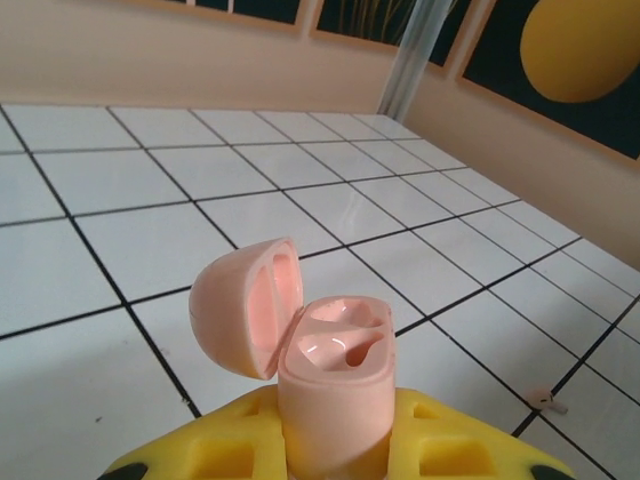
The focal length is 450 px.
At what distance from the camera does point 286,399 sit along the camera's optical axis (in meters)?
0.072

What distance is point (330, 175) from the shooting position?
535mm

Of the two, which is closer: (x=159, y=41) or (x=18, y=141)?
(x=18, y=141)

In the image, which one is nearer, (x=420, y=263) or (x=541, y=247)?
(x=420, y=263)

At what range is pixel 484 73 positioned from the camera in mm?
763

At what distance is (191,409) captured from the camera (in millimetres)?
233

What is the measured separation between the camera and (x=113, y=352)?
0.810 ft

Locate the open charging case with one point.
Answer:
(334, 370)

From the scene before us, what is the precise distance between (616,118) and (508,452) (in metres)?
0.722

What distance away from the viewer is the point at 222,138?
529 mm

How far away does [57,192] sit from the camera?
351mm

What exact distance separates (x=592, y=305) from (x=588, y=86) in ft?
1.200

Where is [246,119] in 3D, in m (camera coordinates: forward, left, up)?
(0.600, 0.097, 0.159)

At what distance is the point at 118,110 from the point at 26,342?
342 millimetres

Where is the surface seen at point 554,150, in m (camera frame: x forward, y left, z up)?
(0.698, -0.365, 0.139)

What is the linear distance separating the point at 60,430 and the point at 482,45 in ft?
2.599

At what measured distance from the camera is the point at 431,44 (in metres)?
0.811

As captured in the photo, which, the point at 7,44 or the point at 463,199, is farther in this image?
the point at 463,199
